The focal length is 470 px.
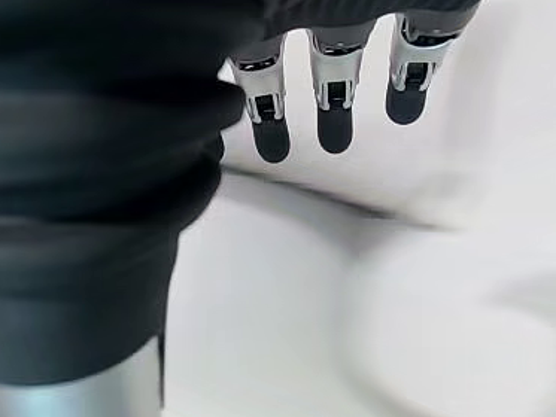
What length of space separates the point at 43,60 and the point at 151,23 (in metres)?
0.012

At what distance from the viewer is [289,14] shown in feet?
0.297

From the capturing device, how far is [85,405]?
0.063 m

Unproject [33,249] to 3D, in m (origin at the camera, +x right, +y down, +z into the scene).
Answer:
(-0.026, 0.004, 0.051)

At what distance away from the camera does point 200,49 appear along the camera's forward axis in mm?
60

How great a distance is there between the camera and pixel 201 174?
0.221 feet

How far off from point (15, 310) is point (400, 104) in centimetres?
15.6

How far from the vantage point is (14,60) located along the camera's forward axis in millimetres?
45

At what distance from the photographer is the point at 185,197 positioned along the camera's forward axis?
2.47 inches

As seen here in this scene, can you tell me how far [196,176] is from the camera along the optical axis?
2.61 inches

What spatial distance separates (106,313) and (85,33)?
0.106 ft

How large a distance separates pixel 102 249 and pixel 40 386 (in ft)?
0.068

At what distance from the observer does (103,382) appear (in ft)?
0.205

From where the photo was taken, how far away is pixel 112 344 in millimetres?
61

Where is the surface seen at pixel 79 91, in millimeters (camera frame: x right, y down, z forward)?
(-20, -12, 48)

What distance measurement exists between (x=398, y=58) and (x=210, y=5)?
119 millimetres

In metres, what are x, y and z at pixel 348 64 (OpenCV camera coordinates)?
(0.024, -0.049, 0.156)
